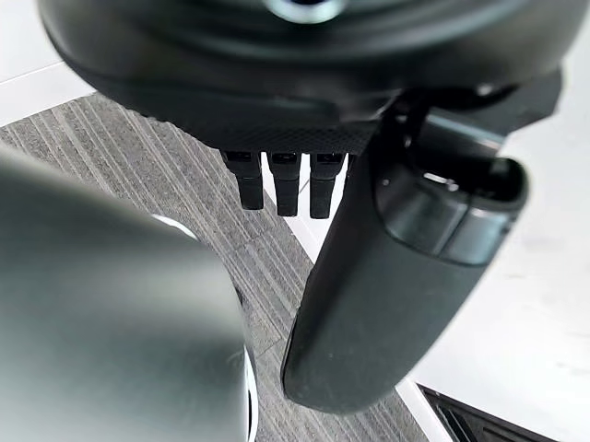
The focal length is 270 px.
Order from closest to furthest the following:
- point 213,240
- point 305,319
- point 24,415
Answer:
point 24,415 → point 305,319 → point 213,240

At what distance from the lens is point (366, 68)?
0.043 m

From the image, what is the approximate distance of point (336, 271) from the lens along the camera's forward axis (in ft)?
0.169

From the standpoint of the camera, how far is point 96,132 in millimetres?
543

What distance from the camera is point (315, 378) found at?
0.066 metres

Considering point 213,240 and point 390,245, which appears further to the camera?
point 213,240

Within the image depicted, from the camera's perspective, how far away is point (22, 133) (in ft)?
1.636

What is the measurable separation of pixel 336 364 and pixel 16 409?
52mm

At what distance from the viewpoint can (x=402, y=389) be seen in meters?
0.619

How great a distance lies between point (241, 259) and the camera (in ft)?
1.922

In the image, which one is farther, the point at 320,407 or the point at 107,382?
the point at 320,407

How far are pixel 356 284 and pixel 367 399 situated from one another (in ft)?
0.120

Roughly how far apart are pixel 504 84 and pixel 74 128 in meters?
0.710

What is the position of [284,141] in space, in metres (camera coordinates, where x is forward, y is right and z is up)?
(0.073, -0.006, 0.024)

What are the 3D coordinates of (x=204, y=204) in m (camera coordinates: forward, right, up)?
(0.579, -0.218, 0.060)

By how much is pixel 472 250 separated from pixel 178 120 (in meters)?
0.063

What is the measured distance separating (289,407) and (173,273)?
606 millimetres

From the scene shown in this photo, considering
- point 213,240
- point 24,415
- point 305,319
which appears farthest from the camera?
point 213,240

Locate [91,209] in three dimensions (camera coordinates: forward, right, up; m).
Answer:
(0.062, -0.049, 0.005)

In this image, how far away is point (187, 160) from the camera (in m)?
0.586

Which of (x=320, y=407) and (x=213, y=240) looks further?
(x=213, y=240)

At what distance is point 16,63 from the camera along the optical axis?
0.399 metres

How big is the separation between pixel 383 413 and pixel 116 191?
73.4 centimetres
